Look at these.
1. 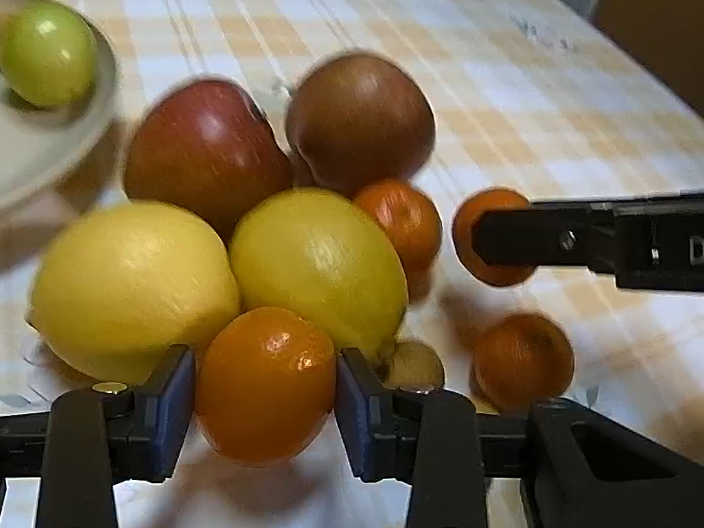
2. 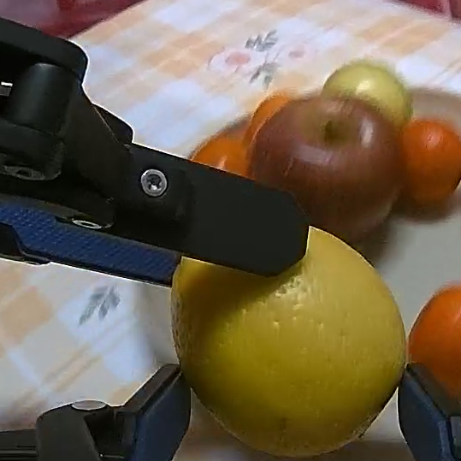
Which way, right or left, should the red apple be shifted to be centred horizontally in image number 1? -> Right.
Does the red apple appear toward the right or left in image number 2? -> Right.
